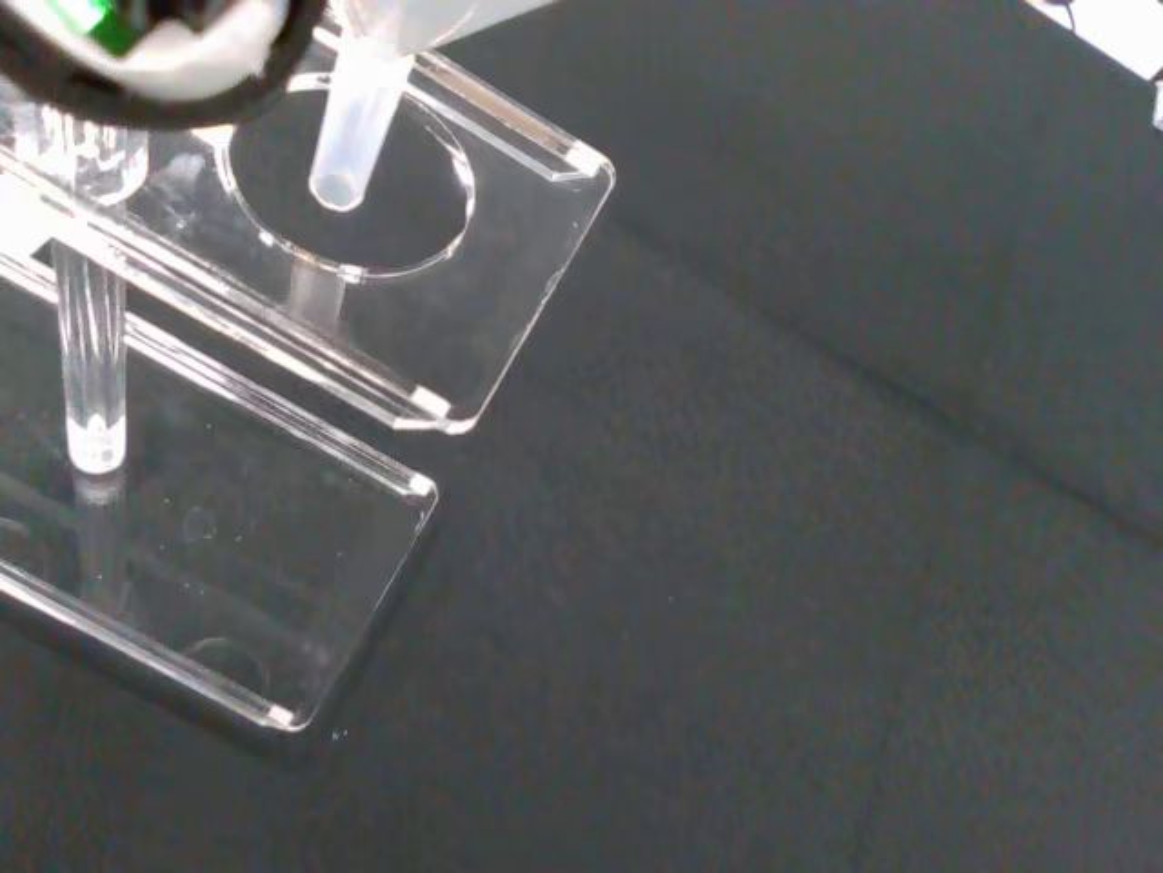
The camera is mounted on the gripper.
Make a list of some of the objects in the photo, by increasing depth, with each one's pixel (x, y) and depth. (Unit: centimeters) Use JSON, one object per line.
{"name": "clear test tube", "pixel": [104, 164], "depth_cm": 19.2}
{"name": "clear acrylic rack", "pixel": [244, 548], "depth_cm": 36.1}

